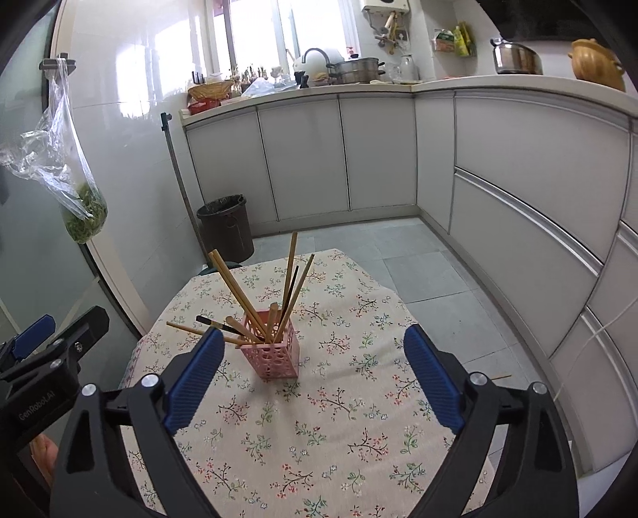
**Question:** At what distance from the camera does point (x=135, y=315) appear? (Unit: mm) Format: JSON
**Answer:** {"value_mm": 506}

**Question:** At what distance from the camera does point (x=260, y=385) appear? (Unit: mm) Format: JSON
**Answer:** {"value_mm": 371}

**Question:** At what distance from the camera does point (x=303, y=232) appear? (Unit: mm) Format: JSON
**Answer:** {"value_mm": 1405}

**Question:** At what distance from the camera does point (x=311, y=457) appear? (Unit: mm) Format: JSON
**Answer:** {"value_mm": 258}

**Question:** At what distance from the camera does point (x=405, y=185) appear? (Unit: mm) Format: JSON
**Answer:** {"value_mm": 1268}

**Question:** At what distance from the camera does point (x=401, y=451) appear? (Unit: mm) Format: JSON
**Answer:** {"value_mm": 245}

